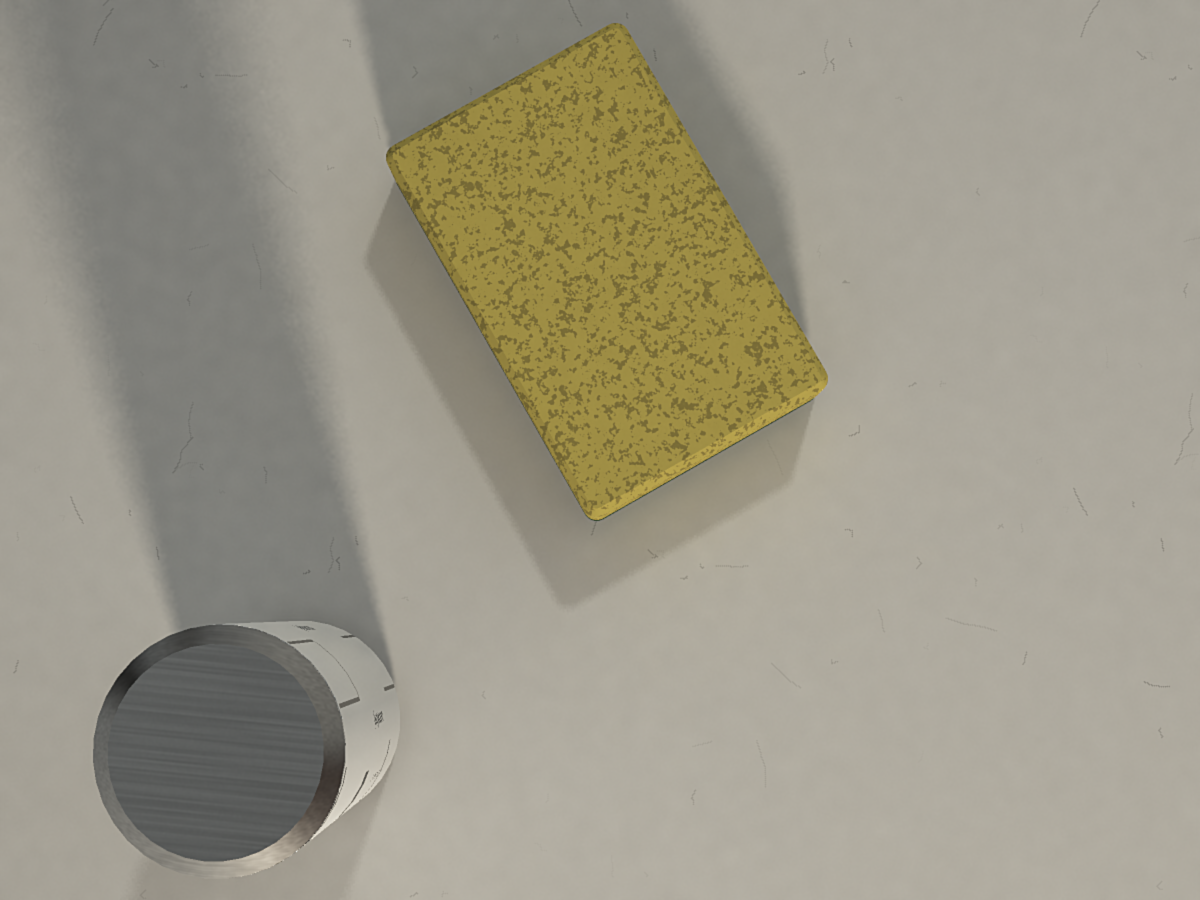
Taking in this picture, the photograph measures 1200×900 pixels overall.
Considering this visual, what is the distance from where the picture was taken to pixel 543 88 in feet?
1.85

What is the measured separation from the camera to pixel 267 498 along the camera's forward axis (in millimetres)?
587

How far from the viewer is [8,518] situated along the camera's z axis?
587mm

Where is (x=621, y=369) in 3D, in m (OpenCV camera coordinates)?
(0.006, -0.021, 0.559)

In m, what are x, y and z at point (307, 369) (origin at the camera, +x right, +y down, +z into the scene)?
(-0.080, -0.022, 0.590)

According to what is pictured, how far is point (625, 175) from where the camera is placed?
562mm

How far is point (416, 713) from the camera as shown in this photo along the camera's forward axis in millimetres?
583

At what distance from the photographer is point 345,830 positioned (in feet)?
1.90

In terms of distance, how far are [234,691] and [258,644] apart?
0.01 meters

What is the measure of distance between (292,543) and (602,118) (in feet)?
0.47

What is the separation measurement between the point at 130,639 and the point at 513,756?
108 mm

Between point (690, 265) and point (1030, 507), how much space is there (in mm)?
116

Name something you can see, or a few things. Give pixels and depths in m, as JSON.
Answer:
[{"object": "sponge", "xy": [606, 271], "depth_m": 0.561}]

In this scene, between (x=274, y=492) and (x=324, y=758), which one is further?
(x=274, y=492)

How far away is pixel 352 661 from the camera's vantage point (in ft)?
1.71

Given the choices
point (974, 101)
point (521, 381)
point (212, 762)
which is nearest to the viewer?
point (212, 762)

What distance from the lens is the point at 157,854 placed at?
0.45 meters

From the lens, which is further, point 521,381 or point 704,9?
point 704,9
